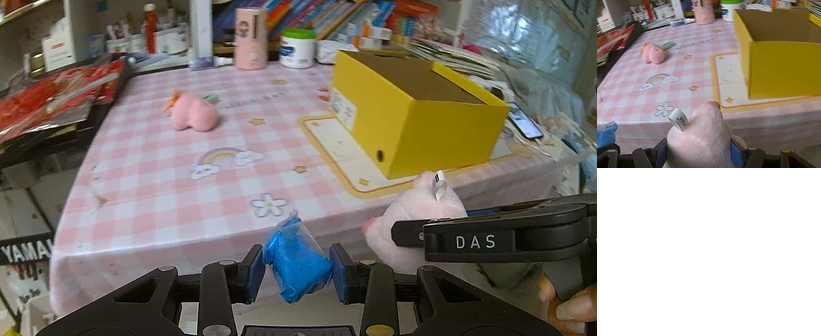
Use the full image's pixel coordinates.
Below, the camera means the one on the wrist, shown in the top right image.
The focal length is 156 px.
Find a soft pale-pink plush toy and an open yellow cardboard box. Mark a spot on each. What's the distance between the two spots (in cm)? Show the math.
Soft pale-pink plush toy: at (702, 143), depth ~ 11.1 cm
Open yellow cardboard box: at (797, 58), depth ~ 20.0 cm
Offset across the image ~ 18.4 cm
Depth offset = 20.0 - 11.1 = 8.9 cm
Straight-line distance = sqrt(offset across the image**2 + depth offset**2) = sqrt(18.4**2 + 8.9**2) = 20.4 cm
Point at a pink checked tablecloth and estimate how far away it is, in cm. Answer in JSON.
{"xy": [683, 66], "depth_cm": 40.1}
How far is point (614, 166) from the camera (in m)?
0.066
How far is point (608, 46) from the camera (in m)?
0.525
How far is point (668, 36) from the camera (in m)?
0.586
